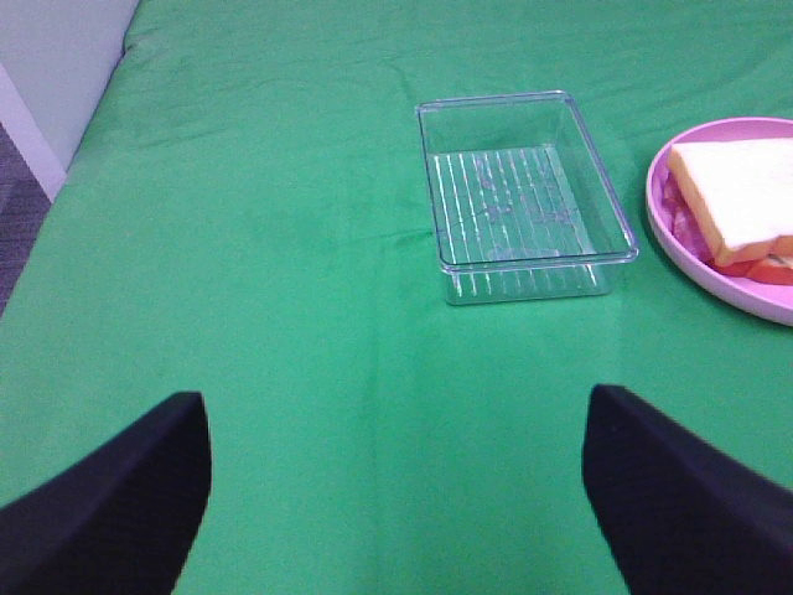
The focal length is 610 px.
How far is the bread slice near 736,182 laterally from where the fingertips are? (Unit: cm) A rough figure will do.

right by 26 cm

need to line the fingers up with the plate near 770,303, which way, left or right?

right

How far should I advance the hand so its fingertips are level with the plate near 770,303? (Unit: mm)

267 mm

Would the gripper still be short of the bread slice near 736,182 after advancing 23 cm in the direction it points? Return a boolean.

true

